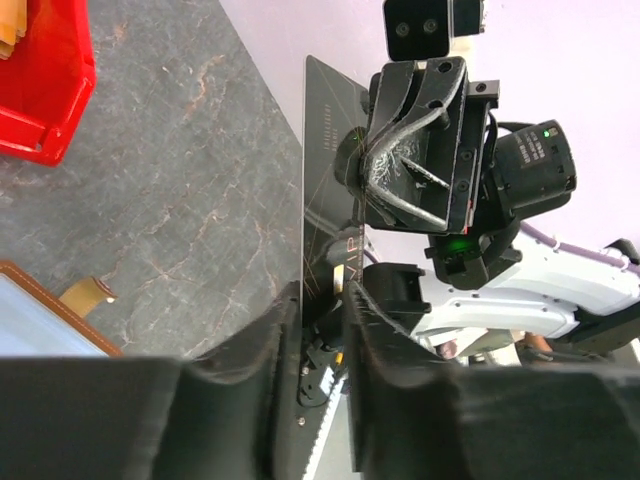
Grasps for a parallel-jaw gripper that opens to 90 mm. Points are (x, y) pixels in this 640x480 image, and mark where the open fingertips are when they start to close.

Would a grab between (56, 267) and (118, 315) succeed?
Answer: Yes

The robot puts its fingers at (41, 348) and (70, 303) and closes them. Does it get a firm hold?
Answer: No

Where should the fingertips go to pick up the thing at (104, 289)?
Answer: [[74, 312], [101, 276]]

